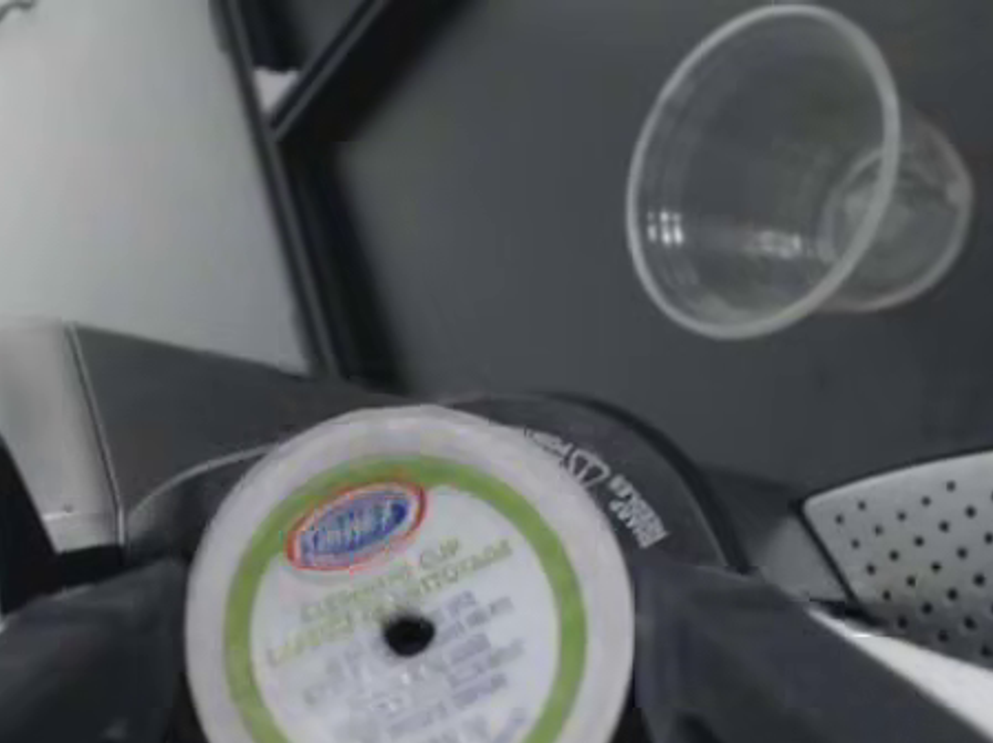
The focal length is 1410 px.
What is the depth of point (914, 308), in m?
0.427
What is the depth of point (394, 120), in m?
0.629
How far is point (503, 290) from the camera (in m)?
0.573
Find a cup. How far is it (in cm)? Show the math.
Location: (795, 193)
Edge pixels: (683, 65), (868, 310)
Apparent span = sqrt((868 - 683)^2 + (310 - 65)^2) = 307 px
True span: about 9.7 cm
Depth = focal length * true span / apparent span = 1410 * 9.7 / 307 = 44.6 cm
